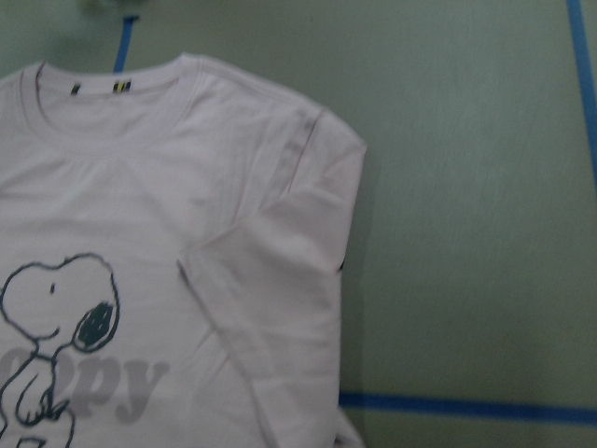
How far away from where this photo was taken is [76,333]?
33.7cm

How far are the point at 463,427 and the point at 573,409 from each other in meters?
0.066

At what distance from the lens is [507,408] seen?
0.878 feet

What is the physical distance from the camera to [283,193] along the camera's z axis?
0.341 m

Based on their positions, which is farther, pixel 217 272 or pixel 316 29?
pixel 316 29

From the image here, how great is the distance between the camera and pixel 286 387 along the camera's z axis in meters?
0.294

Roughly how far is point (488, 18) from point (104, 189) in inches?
14.04

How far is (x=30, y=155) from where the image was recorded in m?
0.402

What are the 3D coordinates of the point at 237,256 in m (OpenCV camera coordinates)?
(-0.048, 0.026, 0.332)

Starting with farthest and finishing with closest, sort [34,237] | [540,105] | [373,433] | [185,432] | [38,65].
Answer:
[38,65], [34,237], [540,105], [185,432], [373,433]

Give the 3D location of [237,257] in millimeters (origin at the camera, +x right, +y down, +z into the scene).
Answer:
(-48, 27, 332)

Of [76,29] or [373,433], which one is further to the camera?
[76,29]

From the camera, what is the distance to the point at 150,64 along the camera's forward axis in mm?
410

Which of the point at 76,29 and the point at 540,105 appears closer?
the point at 540,105

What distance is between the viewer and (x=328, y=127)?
1.157ft

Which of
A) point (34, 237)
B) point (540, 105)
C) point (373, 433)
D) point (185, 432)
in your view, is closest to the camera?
point (373, 433)

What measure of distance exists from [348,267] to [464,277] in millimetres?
80

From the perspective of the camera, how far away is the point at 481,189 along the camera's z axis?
0.314 metres

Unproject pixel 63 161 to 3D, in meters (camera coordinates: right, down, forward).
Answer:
(-0.215, -0.055, 0.393)

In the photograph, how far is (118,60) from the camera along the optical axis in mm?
419

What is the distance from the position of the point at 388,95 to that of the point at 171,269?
22.4 cm

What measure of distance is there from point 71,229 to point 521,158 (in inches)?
14.40

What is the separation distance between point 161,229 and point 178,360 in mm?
106
